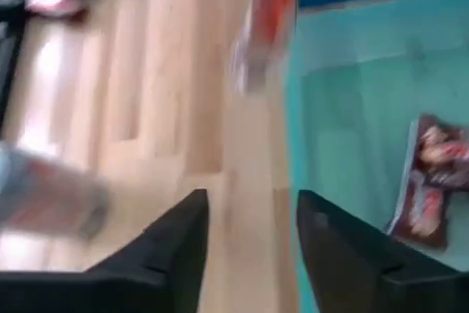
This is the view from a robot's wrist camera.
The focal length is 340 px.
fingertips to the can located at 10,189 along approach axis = 10.7 centimeters
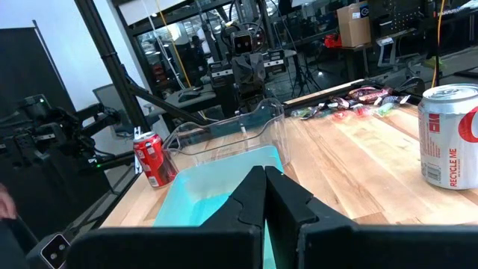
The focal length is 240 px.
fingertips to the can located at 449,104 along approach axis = 16.8 centimeters
